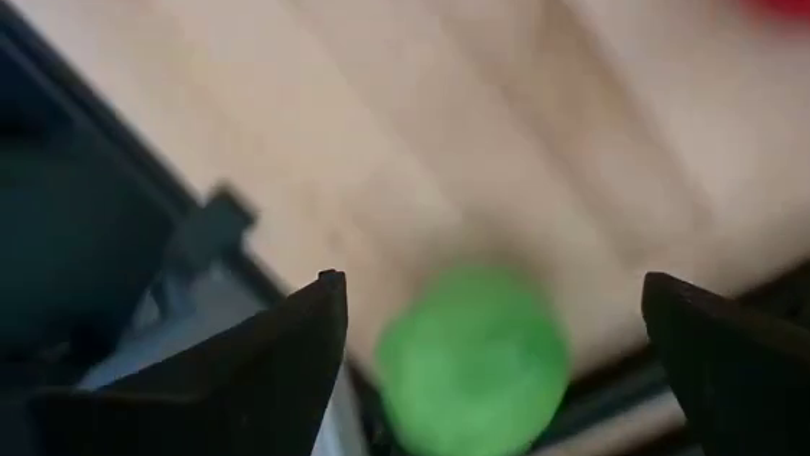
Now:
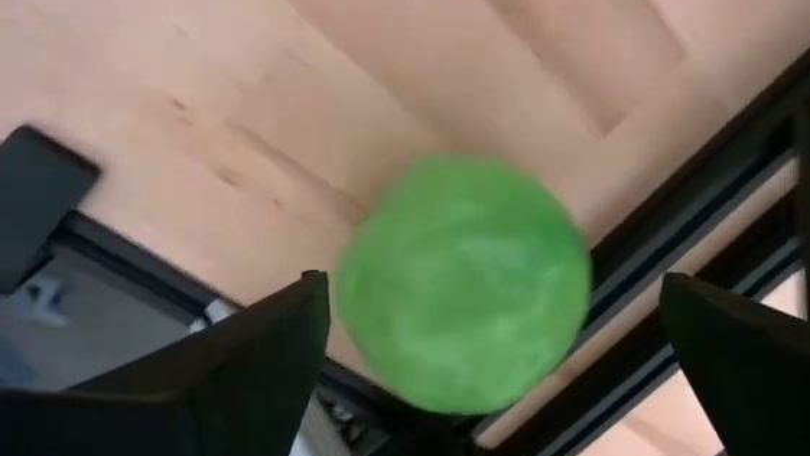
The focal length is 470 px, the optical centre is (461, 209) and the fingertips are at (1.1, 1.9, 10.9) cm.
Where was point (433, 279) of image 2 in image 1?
[444, 360]
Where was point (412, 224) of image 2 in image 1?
[437, 314]
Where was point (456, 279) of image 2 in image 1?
[459, 364]
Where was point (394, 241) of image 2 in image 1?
[423, 323]
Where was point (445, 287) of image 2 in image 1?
[448, 366]
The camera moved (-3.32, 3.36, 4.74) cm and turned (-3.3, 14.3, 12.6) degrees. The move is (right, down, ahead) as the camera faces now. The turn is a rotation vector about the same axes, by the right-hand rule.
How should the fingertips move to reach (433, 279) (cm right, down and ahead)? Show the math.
In image 1: (444, 360)
Lens distortion: small
Without the rotation = (444, 360) rotated by (3.3, -14.3, -12.6) degrees = (357, 348)
Parallax in x = 357 − 433 = -76 px
Pixels from centre = 357 − 461 = -104 px
Depth = (focal length × move right − pixels from centre × move ahead) / parallax = (470 × (-3.32) − (-104) × 4.74) / (-76) = (-1560.4 − (-492.96)) / (-76) = -1067.44 / (-76) = 14.0 cm
Right of the camera = (x − centre x) × depth / focal length = (433 − 461) × 14.0 / 470 = -0.8 cm
Down from the camera = (y − centre y) × depth / focal length = (279 − 209) × 14.0 / 470 = 2.1 cm
From the fingertips = (right, down, depth) − fingertips = (-0.8, 2.1, 14.0) − (1.1, 1.9, 10.9) = (-1.9, 0.2, 3.1) cm
Would closing now pinch that exact spot? no
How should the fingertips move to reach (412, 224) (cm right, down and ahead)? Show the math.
In image 1: (437, 314)
Lens distortion: small
Without the rotation = (437, 314) rotated by (3.3, -14.3, -12.6) degrees = (339, 305)
Parallax in y = 305 − 224 = 81 px
Pixels from centre = 305 − 209 = 96 px
Depth = (focal length × move down − pixels from centre × move ahead) / parallax = (470 × 3.36 − 96 × 4.74) / 81 = (1579.2 − 455.04) / 81 = 1124.16 / 81 = 13.9 cm
Right of the camera = (x − centre x) × depth / focal length = (412 − 461) × 13.9 / 470 = -1.4 cm
Down from the camera = (y − centre y) × depth / focal length = (224 − 209) × 13.9 / 470 = 0.4 cm
From the fingertips = (right, down, depth) − fingertips = (-1.4, 0.4, 13.9) − (1.1, 1.9, 10.9) = (-2.5, -1.5, 3.0) cm
Would closing now pinch that exact spot? no
